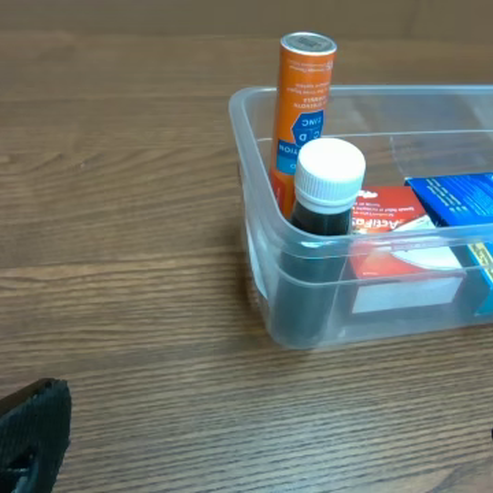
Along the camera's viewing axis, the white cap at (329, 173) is 19 cm out.
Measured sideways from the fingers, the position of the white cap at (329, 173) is 2 cm right.
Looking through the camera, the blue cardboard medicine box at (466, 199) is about 32 cm away.
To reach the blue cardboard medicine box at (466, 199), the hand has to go right.
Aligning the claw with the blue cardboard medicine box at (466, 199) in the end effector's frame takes 13 cm right and 4 cm down.
